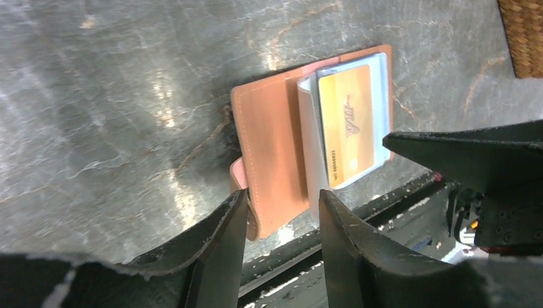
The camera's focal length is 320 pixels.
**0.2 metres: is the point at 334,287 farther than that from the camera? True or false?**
false

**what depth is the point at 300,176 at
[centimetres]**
approx. 22.6 centimetres

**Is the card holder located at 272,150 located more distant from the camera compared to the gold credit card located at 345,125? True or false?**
false

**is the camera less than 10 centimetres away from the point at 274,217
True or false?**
false

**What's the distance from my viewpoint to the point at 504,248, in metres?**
approx. 0.171 metres

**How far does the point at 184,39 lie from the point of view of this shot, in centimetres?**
approx. 16.9 centimetres

